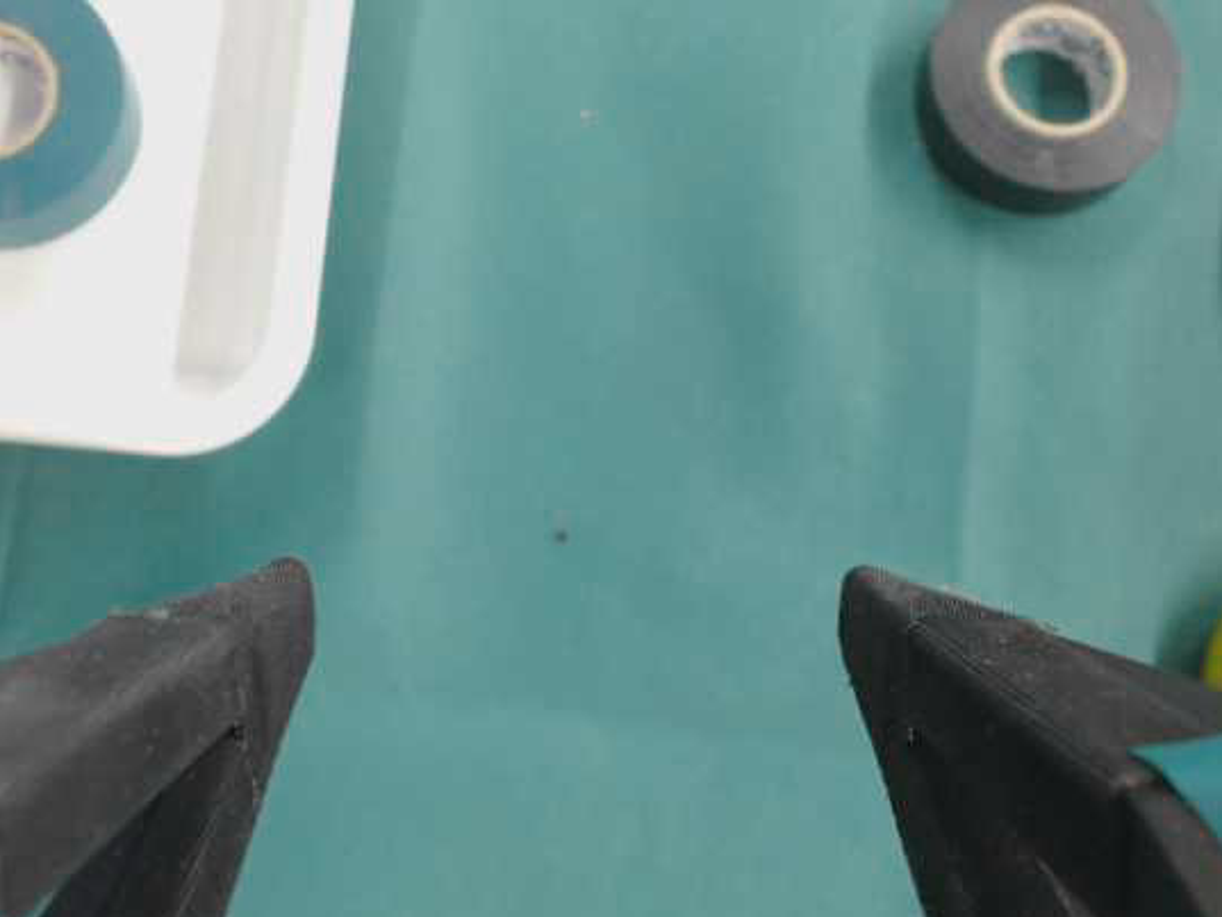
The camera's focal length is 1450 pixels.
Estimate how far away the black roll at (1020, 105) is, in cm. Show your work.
Actual span: about 6.7 cm
Endpoints: (920, 105), (1177, 105)
Span in the image = 1177 - 920 = 257 px
Depth = focal length * actual span / span in the image = 1450 * 6.7 / 257 = 37.8 cm
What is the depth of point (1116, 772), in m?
0.10
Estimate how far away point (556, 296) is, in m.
0.39
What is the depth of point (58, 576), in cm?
36.9
